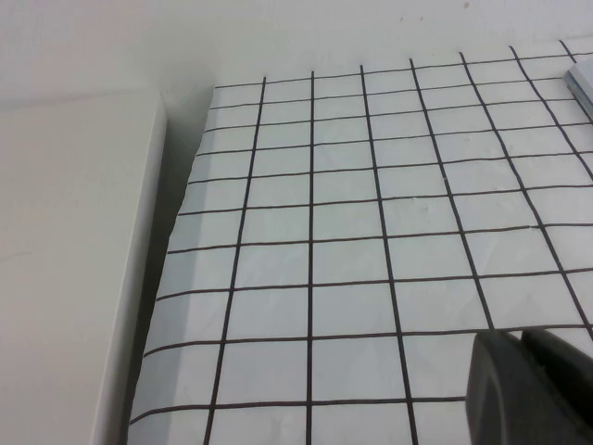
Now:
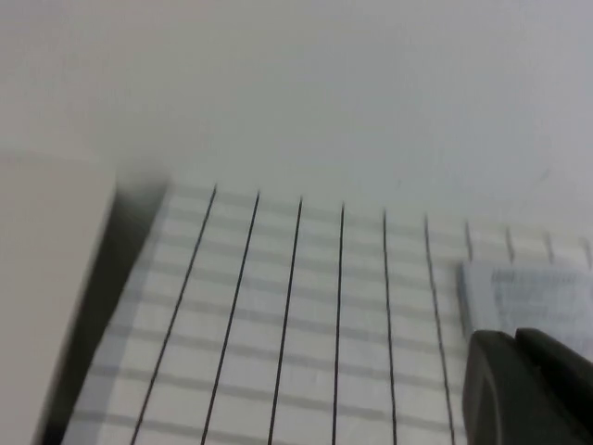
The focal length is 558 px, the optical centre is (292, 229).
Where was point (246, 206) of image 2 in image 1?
[302, 88]
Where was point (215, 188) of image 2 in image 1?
[264, 80]
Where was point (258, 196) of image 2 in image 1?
[312, 75]
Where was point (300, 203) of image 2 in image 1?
[361, 71]
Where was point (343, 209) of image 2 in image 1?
[412, 64]
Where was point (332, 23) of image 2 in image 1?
out of view
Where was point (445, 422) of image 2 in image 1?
out of view
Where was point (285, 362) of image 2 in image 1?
[385, 204]
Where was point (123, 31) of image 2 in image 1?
out of view
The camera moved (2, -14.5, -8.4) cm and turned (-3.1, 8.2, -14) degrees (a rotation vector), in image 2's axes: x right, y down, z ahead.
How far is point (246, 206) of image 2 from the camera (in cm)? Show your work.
Same point in image 1: (302, 88)
Lens distortion: small
With the camera's turn undone = (302, 88) rotated by (3.1, -8.2, 14) degrees = (260, 52)
Parallax in y = 52 - 206 = -154 px
Pixels from centre = 52 - 229 = -177 px
Depth = (focal length * move down - pixels from centre * move ahead) / parallax = (558 * (-14.5) - (-177) * (-8.4)) / (-154) = (-8091 - 1486.8) / (-154) = -9577.8 / (-154) = 62.2 cm
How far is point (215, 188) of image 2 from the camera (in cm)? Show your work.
Same point in image 1: (264, 80)
Lens distortion: small
With the camera's turn undone = (264, 80) rotated by (3.1, -8.2, 14) degrees = (225, 33)
Parallax in y = 33 - 188 = -155 px
Pixels from centre = 33 - 229 = -196 px
Depth = (focal length * move down - pixels from centre * move ahead) / parallax = (558 * (-14.5) - (-196) * (-8.4)) / (-155) = (-8091 - 1646.4) / (-155) = -9737.4 / (-155) = 62.8 cm
